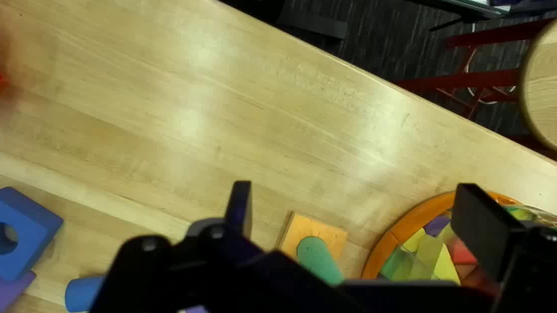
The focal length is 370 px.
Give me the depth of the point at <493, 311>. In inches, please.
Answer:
2.9 inches
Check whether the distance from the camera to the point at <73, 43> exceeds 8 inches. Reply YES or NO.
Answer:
YES
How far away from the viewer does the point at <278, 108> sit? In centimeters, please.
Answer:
45.5 centimeters
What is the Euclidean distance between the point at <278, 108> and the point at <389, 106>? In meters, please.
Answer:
0.141 meters
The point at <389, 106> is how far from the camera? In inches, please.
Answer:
18.3 inches
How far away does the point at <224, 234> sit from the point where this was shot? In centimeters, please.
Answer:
11.2 centimeters
